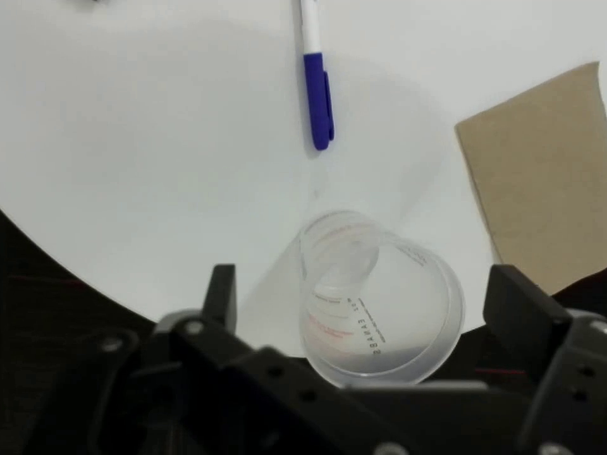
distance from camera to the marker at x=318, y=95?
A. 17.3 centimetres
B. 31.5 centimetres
B
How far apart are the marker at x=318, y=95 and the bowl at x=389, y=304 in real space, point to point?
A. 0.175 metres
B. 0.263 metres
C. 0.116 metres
A
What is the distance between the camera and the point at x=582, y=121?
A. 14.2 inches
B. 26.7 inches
A
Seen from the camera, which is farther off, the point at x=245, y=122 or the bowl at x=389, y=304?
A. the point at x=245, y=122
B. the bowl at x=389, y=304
B
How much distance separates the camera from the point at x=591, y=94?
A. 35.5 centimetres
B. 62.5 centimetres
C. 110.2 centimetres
A
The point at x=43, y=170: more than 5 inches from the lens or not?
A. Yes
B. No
A
